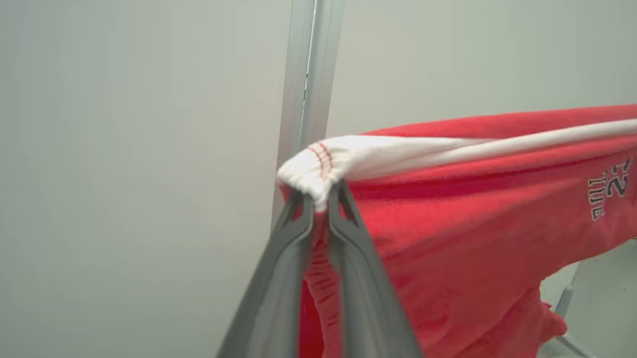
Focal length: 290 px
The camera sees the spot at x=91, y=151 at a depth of 32 centimetres.
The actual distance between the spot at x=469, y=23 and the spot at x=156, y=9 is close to 47 centimetres.
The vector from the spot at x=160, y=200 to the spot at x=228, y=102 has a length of 15 centimetres.
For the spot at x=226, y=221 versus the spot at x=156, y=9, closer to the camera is the spot at x=156, y=9.
